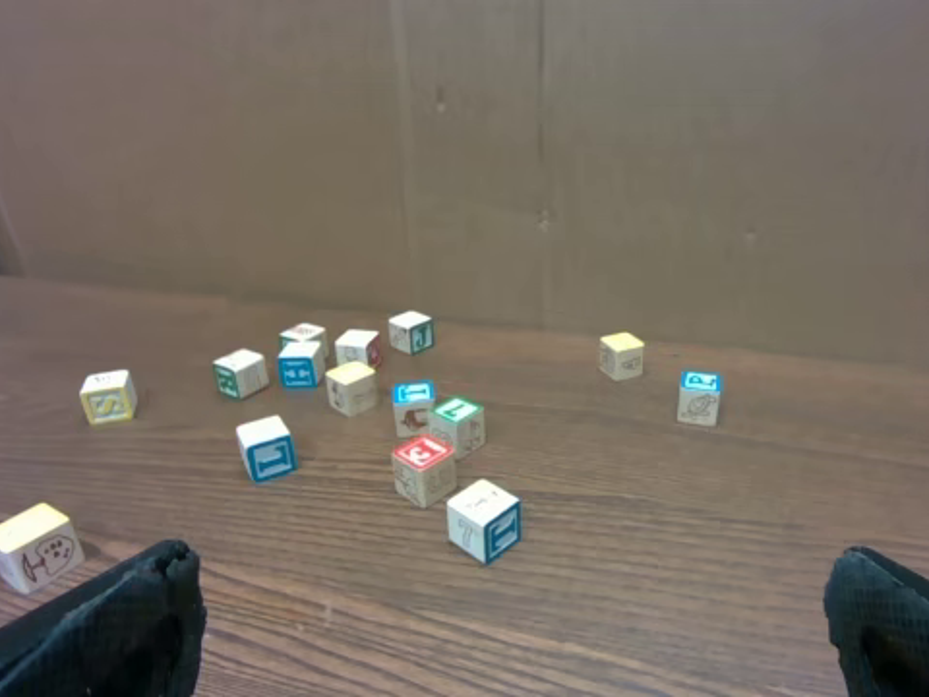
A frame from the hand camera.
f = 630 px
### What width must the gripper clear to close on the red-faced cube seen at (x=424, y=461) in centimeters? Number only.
3.7

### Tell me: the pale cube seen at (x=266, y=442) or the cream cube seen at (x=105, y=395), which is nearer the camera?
pale cube

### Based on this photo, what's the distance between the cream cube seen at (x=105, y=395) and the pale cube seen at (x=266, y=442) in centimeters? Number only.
17.3

